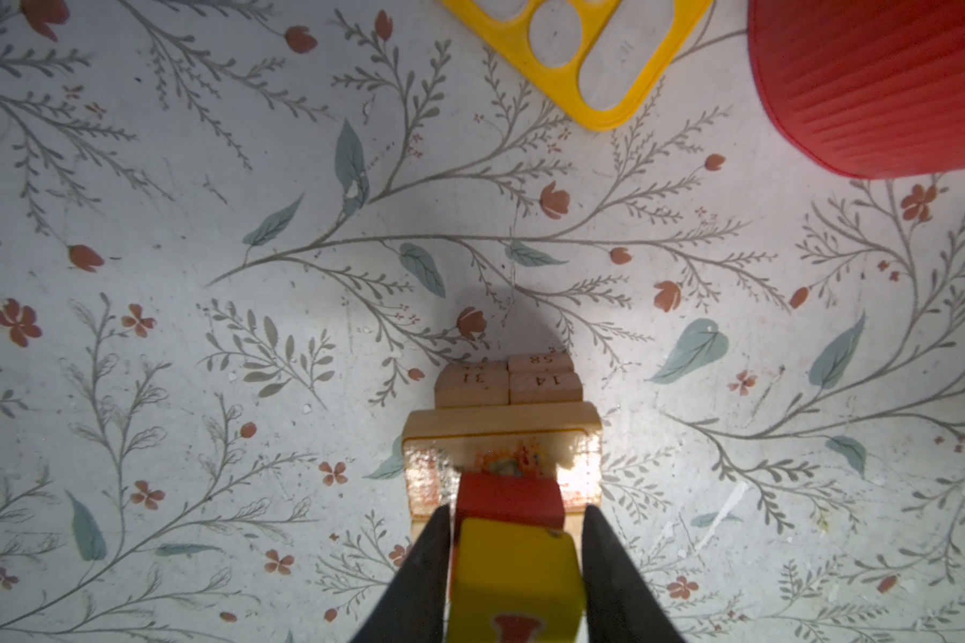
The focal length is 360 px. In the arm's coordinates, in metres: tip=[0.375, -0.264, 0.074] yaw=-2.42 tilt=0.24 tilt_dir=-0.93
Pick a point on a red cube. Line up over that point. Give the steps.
Red cube: at (505, 501)
Where the gripper would land: (511, 530)
Gap right in the picture ≈ -0.002 m
Gap up in the picture ≈ 0.003 m
Picture right, in the arm's axes = (cos(yaw), sin(yaw)) = (cos(-2.42), sin(-2.42)) = (-0.751, -0.661)
Picture up, in the arm's axes = (-sin(yaw), cos(yaw)) = (0.661, -0.751)
Move = gap right * picture right + gap up * picture up = -0.002 * (-0.751, -0.661) + 0.003 * (0.661, -0.751) = (0.003, -0.001) m
Target = tip + move = (0.375, -0.264) + (0.003, -0.001) = (0.378, -0.265) m
Length of the move = sqrt(0.003^2 + (-0.001)^2) = 0.003 m
Lined up before moving (within 0.02 m)? 0.003 < 0.02, so yes
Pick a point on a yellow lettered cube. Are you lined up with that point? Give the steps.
Yellow lettered cube: at (515, 574)
Where the gripper would land: (511, 530)
Gap right in the picture ≈ 0.001 m
Gap up in the picture ≈ 0.001 m
Picture right, in the arm's axes = (cos(yaw), sin(yaw)) = (cos(-2.42), sin(-2.42)) = (-0.751, -0.661)
Picture up, in the arm's axes = (-sin(yaw), cos(yaw)) = (0.661, -0.751)
Move = gap right * picture right + gap up * picture up = 0.001 * (-0.751, -0.661) + 0.001 * (0.661, -0.751) = (0.000, -0.001) m
Target = tip + move = (0.375, -0.264) + (0.000, -0.001) = (0.375, -0.265) m
Length of the move = sqrt(0.000^2 + (-0.001)^2) = 0.001 m
Lined up (within 0.02 m)? 0.001 < 0.02, so yes
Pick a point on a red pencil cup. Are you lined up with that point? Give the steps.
Red pencil cup: at (891, 83)
Where the gripper would land: (511, 530)
Gap right in the picture ≈ 0.095 m
Gap up in the picture ≈ 0.104 m
Picture right, in the arm's axes = (cos(yaw), sin(yaw)) = (cos(-2.42), sin(-2.42)) = (-0.751, -0.661)
Picture up, in the arm's axes = (-sin(yaw), cos(yaw)) = (0.661, -0.751)
Move = gap right * picture right + gap up * picture up = 0.095 * (-0.751, -0.661) + 0.104 * (0.661, -0.751) = (-0.003, -0.141) m
Target = tip + move = (0.375, -0.264) + (-0.003, -0.141) = (0.372, -0.405) m
Length of the move = sqrt((-0.003)^2 + (-0.141)^2) = 0.141 m
Lined up (within 0.02 m)? 0.141 >= 0.02, so no
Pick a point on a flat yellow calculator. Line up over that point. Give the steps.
Flat yellow calculator: at (579, 55)
Where the gripper would land: (511, 530)
Gap right in the picture ≈ 0.023 m
Gap up in the picture ≈ 0.121 m
Picture right, in the arm's axes = (cos(yaw), sin(yaw)) = (cos(-2.42), sin(-2.42)) = (-0.751, -0.661)
Picture up, in the arm's axes = (-sin(yaw), cos(yaw)) = (0.661, -0.751)
Move = gap right * picture right + gap up * picture up = 0.023 * (-0.751, -0.661) + 0.121 * (0.661, -0.751) = (0.063, -0.106) m
Target = tip + move = (0.375, -0.264) + (0.063, -0.106) = (0.438, -0.370) m
Length of the move = sqrt(0.063^2 + (-0.106)^2) = 0.123 m
Lined up before moving (within 0.02 m)? 0.123 >= 0.02, so no
